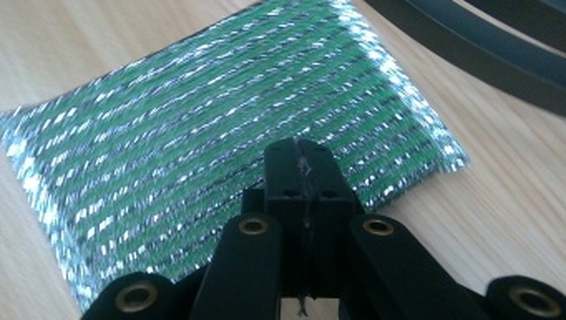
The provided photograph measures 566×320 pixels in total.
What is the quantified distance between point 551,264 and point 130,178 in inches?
5.84

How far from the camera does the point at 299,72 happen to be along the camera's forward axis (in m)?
0.129

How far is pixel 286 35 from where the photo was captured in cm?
14.5

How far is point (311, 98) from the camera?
0.125 meters

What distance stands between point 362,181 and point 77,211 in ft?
0.307

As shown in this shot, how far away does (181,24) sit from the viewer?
143 mm

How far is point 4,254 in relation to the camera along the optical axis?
0.110 metres

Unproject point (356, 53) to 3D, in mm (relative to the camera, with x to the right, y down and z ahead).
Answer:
(28, -41, 140)

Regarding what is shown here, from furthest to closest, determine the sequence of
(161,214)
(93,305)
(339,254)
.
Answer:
1. (161,214)
2. (339,254)
3. (93,305)

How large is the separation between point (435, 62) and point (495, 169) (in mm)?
48

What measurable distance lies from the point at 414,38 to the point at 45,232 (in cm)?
15.7

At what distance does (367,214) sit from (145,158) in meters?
0.075

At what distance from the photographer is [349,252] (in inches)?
2.87

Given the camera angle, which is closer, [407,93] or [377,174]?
[377,174]

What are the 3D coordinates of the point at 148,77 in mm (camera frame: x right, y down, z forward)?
(-51, -31, 132)

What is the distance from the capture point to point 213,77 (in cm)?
12.3

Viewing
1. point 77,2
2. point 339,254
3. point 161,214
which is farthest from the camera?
point 77,2

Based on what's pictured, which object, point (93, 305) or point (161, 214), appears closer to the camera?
point (93, 305)

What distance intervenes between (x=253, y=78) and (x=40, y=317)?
10.2 centimetres

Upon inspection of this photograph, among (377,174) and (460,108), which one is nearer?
(377,174)

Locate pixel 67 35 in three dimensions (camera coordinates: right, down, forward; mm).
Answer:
(-85, -49, 136)

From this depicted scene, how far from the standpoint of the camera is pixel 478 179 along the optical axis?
13.7 centimetres

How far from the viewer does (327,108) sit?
124mm
